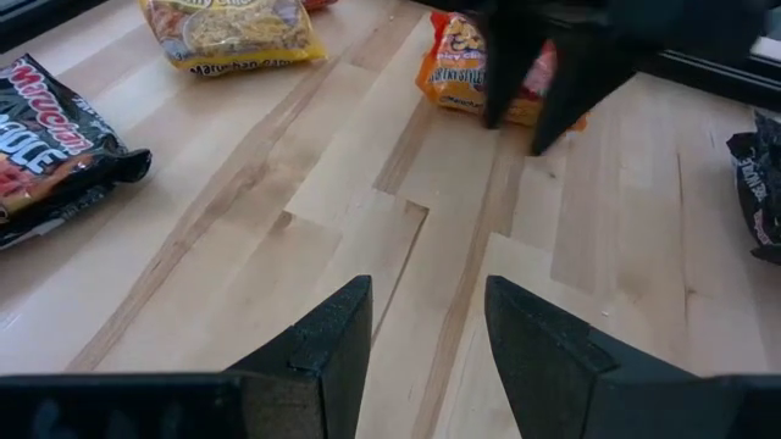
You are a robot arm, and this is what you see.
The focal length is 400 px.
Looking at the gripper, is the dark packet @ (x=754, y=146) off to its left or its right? right
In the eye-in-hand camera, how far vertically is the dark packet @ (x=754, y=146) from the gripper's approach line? up: 7 mm
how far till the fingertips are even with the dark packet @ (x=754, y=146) 216 mm
